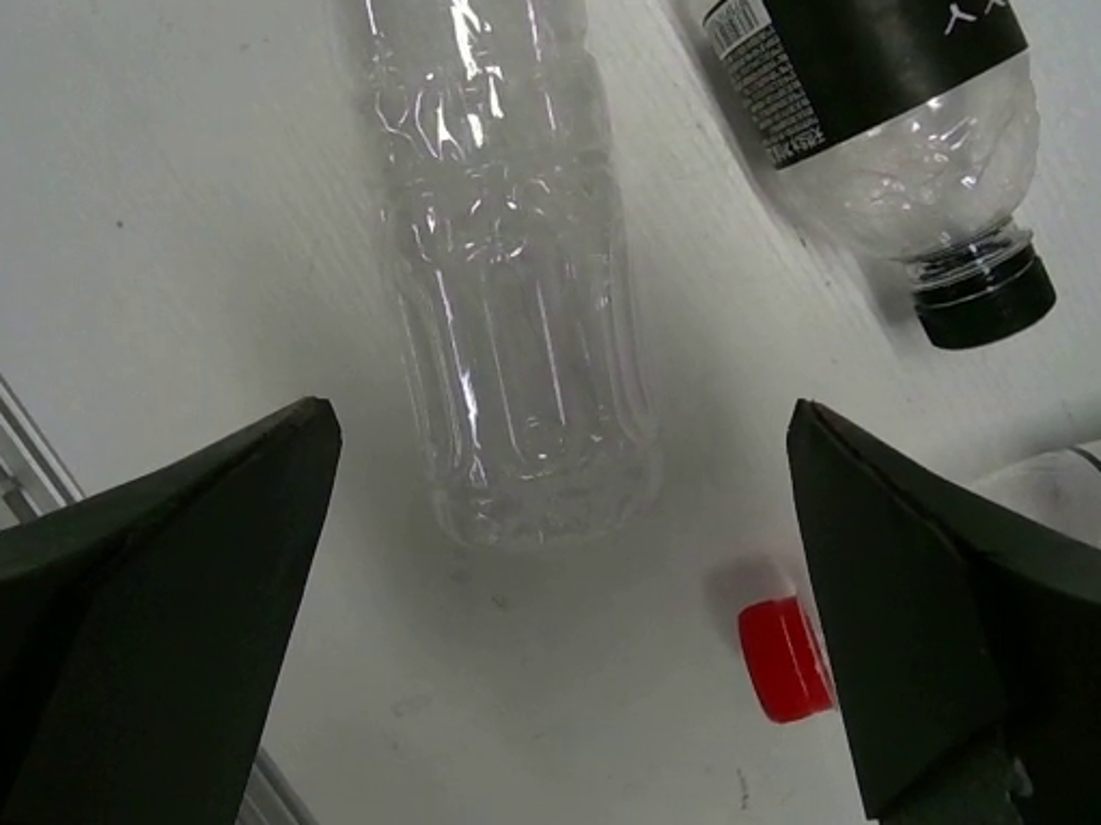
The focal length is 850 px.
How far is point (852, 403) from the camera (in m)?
0.251
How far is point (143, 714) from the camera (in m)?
0.087
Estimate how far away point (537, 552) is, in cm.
27.1
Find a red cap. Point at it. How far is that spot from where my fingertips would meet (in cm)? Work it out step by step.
Where the fingertips would meet: pixel (561, 419), depth: about 14.9 cm
Red cap: pixel (781, 647), depth: about 22.6 cm
Ahead = object depth - fingertip depth = 22.6 - 14.9 = 7.7 cm
Right of the fingertips: about 5.6 cm
Down from the fingertips: about 7.0 cm
Total distance = sqrt(ahead^2 + right^2 + down^2) = sqrt(7.7^2 + 5.6^2 + 7.0^2) = 11.8 cm
